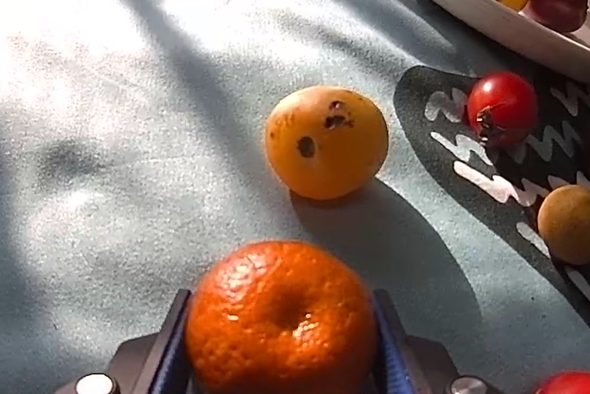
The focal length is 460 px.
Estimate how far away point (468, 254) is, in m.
0.15
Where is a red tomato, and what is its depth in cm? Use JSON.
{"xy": [503, 104], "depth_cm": 16.3}
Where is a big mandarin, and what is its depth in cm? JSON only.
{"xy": [281, 324], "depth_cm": 9.3}
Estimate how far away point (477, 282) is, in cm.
14.1
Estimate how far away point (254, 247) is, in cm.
10.5
